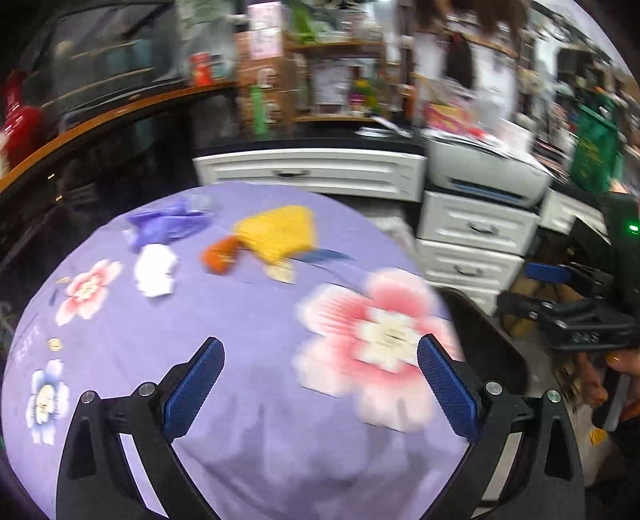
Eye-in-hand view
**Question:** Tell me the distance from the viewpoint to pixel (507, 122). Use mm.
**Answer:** 449

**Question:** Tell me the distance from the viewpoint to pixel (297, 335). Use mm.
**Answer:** 211

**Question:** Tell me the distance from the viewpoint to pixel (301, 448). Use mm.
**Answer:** 137

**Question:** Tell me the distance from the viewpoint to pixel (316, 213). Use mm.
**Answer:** 368

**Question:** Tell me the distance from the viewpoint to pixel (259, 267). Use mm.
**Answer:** 283

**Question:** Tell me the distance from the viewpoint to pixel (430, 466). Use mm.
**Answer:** 116

